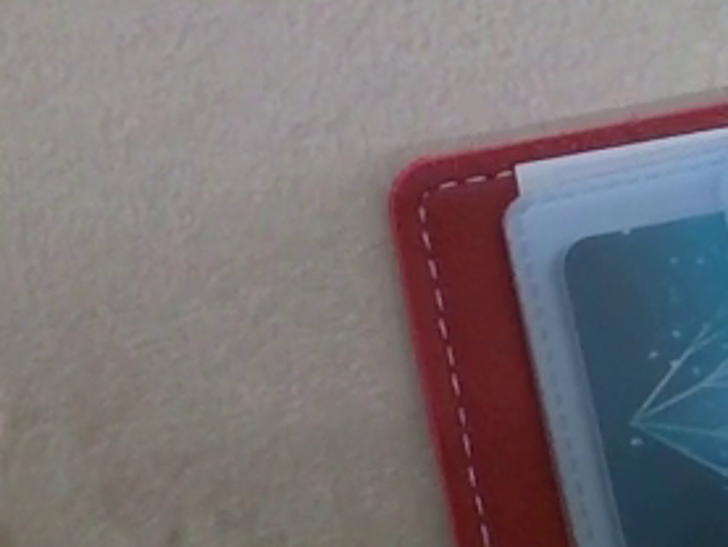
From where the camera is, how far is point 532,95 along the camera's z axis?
110 mm

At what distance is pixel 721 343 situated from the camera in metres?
0.104

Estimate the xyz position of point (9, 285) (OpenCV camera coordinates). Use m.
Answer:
(-0.039, 0.001, 0.110)

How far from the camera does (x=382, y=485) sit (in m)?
0.111

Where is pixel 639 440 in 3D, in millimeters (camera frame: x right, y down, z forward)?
(26, 16, 104)

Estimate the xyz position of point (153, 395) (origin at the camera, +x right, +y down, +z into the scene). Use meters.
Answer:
(-0.023, 0.013, 0.110)

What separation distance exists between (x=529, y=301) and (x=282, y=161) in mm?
29

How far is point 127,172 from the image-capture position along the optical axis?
4.30 inches

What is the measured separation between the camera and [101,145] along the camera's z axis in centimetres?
10.9

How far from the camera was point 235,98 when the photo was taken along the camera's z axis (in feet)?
0.358

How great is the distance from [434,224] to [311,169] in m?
0.014

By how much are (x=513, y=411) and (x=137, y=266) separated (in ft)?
0.137

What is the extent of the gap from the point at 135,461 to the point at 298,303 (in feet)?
0.079

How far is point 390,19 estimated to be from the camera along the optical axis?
109 millimetres

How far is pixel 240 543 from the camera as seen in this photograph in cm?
11.1

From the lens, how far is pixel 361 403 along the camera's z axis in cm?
11.1

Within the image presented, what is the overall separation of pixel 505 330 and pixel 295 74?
3.4 centimetres
